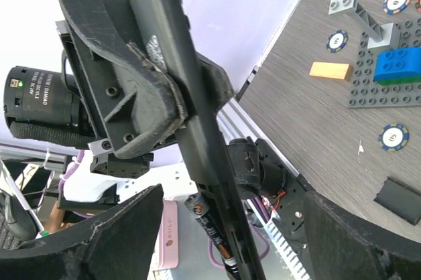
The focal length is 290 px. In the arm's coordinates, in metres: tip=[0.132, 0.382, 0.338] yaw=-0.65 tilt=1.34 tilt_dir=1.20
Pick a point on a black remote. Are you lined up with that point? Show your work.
Black remote: at (209, 157)
Where the gripper would land if lowered vertically: (231, 194)
Error right in the picture ≈ 0.020 m, ignoring height (the point only appears left of the landing spot because of the viewpoint)
Error up in the picture ≈ 0.009 m
Picture right, in the arm's axes = (cos(yaw), sin(yaw)) = (cos(-0.65), sin(-0.65)) = (0.796, -0.605)
Picture up, in the arm's axes = (-sin(yaw), cos(yaw)) = (0.605, 0.796)
Move = error right × picture right + error up × picture up = 0.020 × (0.796, -0.605) + 0.009 × (0.605, 0.796) = (0.021, -0.005) m
Goal = tip + move = (0.132, 0.382) + (0.021, -0.005) = (0.153, 0.377) m
Length of the move = √(0.021² + (-0.005)²) = 0.022 m
Lined up (within 0.02 m)? 0.022 ≥ 0.02, so no
